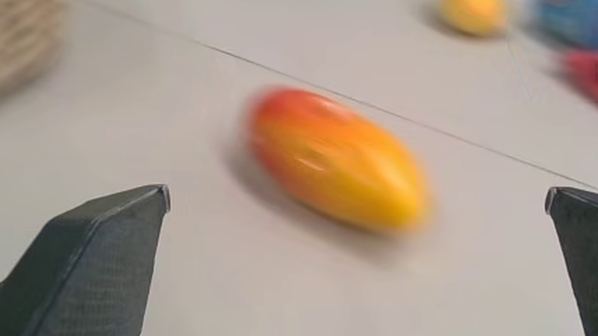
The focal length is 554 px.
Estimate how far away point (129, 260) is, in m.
0.083
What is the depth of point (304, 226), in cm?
27.7
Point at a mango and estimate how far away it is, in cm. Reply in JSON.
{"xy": [333, 158], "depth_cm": 25.2}
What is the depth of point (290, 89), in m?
0.285
